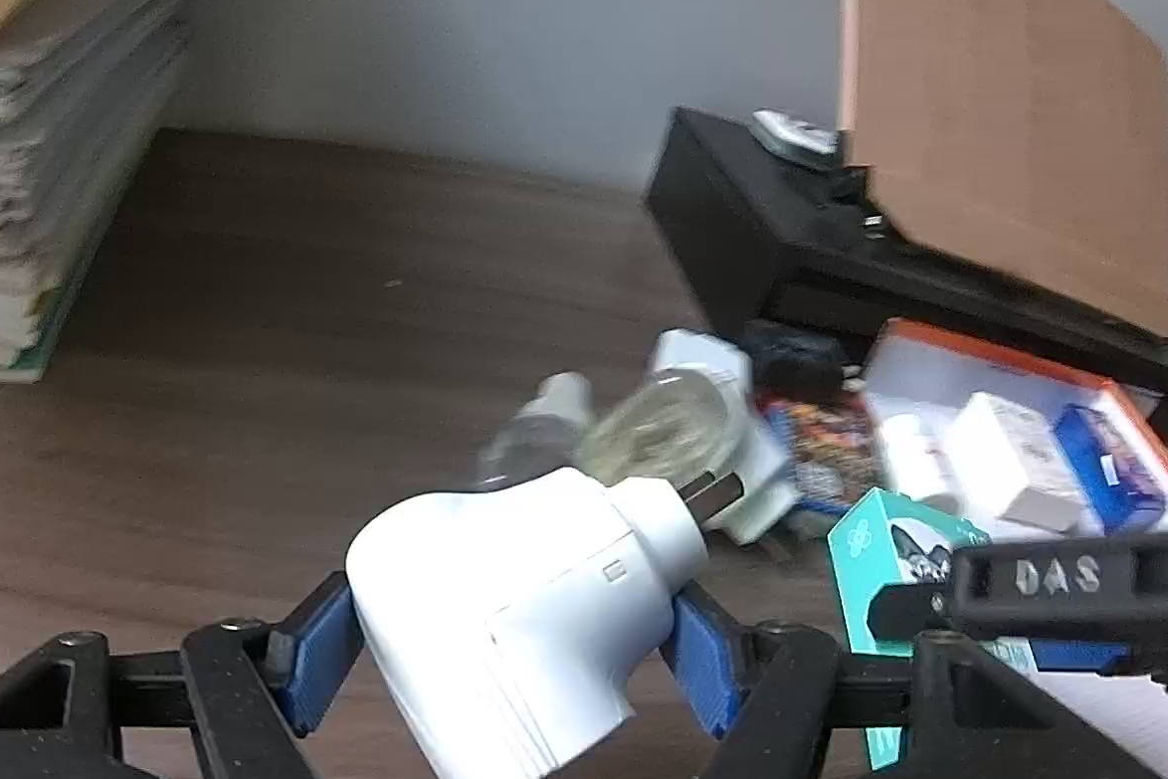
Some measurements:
> Fingers open to 100 mm. Is the white plug-in adapter located at (515, 617) narrow enough for them?
Yep.
> which way does the dark wooden worktop located at (278, 336) need to move to get to the white plug-in adapter located at (515, 617)? left or right?
right
> Camera-relative depth: does the white plug-in adapter located at (515, 617) move closer or farther to get to the dark wooden worktop located at (278, 336)?
farther
> To reach the dark wooden worktop located at (278, 336), which vertical direction in the picture must the white plug-in adapter located at (515, 617) travel?
up
